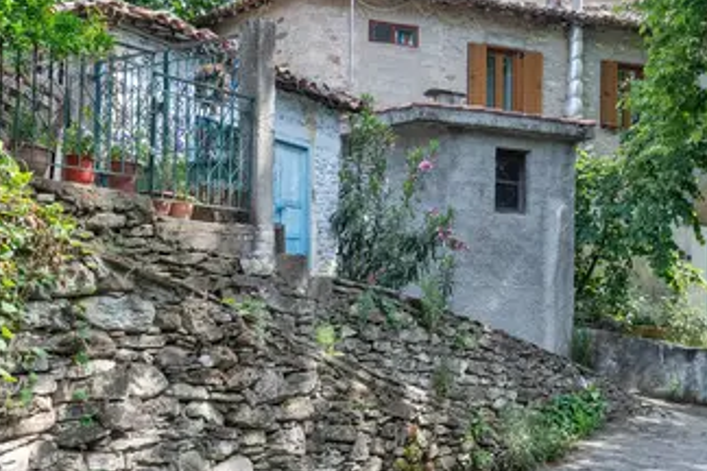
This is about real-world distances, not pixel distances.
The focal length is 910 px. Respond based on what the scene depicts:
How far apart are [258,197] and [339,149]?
5.64 metres

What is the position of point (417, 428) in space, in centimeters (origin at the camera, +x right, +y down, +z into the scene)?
(51, 150, 704)

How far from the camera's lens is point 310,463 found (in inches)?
229

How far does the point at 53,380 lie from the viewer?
4.03m

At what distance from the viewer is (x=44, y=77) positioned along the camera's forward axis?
7059 mm

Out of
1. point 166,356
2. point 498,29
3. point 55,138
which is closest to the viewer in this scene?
point 166,356

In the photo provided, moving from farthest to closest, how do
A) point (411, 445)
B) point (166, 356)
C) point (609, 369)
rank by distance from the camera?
point (609, 369) → point (411, 445) → point (166, 356)

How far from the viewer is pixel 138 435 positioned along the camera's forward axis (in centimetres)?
452

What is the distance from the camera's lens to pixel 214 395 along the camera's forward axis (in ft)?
16.6

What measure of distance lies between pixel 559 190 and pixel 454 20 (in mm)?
5920

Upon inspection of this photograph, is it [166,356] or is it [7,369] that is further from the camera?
[166,356]

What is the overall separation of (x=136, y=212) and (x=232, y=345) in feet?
3.03

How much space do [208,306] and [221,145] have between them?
1895 millimetres

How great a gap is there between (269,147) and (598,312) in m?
9.23

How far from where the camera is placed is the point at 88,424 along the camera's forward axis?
422 cm

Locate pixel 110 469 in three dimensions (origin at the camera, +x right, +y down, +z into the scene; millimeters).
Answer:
(-1125, 1093, 4336)

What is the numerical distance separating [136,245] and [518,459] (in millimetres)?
4761

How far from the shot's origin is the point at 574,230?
14.2 metres

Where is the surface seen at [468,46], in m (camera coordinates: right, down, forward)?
(2.24, -3.68, 17.55)

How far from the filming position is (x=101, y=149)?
608 centimetres

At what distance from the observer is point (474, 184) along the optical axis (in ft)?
40.6

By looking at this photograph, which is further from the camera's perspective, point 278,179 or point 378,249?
point 278,179

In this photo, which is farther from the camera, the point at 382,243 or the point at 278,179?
the point at 278,179
